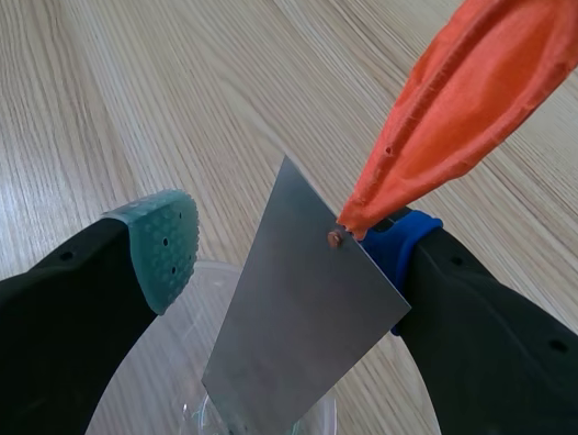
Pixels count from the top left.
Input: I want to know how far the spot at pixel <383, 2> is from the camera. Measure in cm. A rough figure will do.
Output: 30 centimetres, roughly.
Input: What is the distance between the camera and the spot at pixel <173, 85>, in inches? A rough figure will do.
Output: That's 12 inches.
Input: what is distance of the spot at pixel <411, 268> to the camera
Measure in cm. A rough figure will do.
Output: 10 centimetres, roughly.
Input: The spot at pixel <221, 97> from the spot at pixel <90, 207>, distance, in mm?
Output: Straight line: 107 millimetres.
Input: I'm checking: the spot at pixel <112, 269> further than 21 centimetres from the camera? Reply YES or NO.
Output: NO
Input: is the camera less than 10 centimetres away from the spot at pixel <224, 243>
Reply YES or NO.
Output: NO
